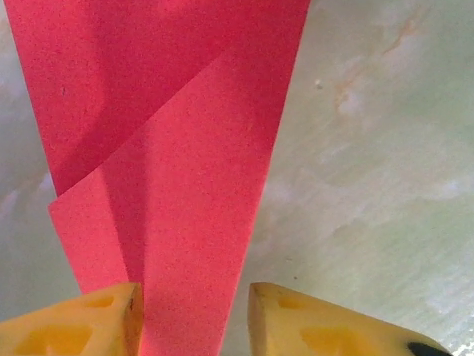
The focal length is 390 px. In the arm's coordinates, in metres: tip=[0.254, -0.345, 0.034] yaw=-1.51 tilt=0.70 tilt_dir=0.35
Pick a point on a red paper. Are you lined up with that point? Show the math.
Red paper: at (170, 135)
Going straight down, the gripper lands at: (197, 275)
Error right in the image: about -0.008 m
Error up in the image: about 0.036 m
Image right, in the arm's axes = (cos(yaw), sin(yaw)) = (cos(-1.51), sin(-1.51)) = (0.061, -0.998)
Image up, in the arm's axes = (-sin(yaw), cos(yaw)) = (0.998, 0.061)
Move = error right * image right + error up * image up = -0.008 * (0.061, -0.998) + 0.036 * (0.998, 0.061) = (0.035, 0.010) m
Goal = tip + move = (0.254, -0.345) + (0.035, 0.010) = (0.289, -0.335) m
Distance to move = sqrt(0.035^2 + 0.010^2) = 0.036 m
Lined up (within 0.02 m)? 0.036 >= 0.02, so no
